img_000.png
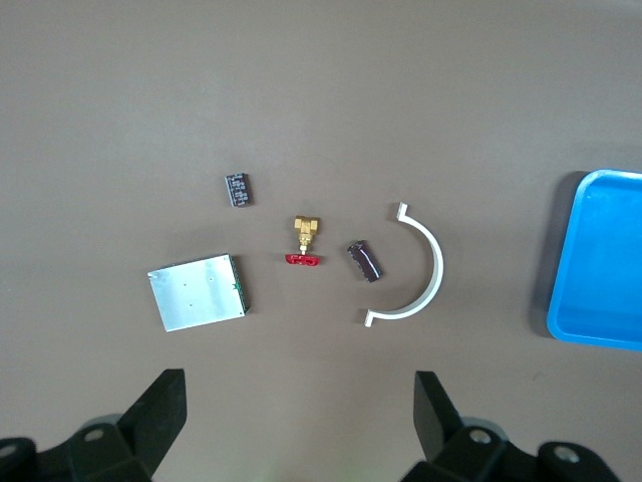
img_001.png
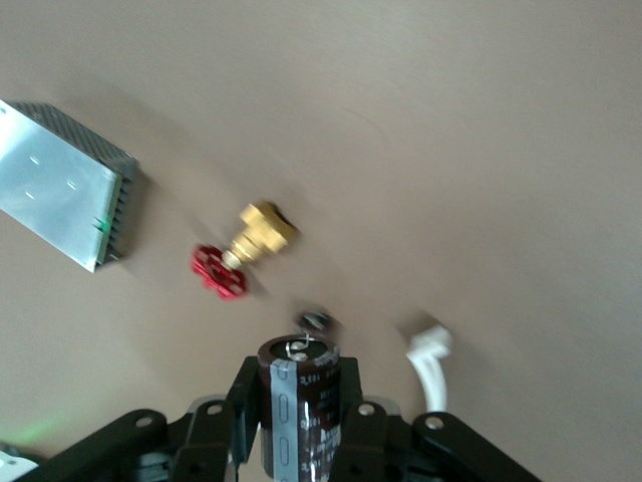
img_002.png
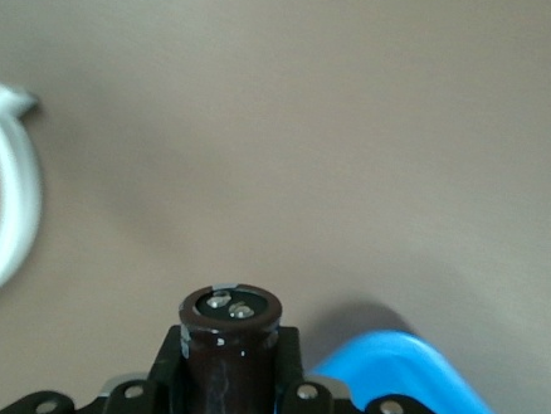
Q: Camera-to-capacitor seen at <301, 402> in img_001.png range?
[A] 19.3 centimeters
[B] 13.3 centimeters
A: B
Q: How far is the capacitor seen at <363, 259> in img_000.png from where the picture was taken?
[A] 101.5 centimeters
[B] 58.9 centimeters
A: B
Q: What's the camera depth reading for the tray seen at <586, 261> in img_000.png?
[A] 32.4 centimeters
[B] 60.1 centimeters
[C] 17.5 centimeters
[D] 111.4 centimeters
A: B
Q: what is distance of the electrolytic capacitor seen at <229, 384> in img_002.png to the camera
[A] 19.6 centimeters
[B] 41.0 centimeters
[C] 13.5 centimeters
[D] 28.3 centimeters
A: C
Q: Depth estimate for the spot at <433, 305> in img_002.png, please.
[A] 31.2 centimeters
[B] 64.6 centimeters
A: A
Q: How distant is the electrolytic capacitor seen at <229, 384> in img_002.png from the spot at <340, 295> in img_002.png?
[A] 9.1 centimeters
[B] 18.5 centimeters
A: B
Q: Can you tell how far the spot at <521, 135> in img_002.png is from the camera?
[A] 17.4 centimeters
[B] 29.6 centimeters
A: B
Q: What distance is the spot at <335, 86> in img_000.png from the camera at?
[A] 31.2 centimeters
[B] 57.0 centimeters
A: B
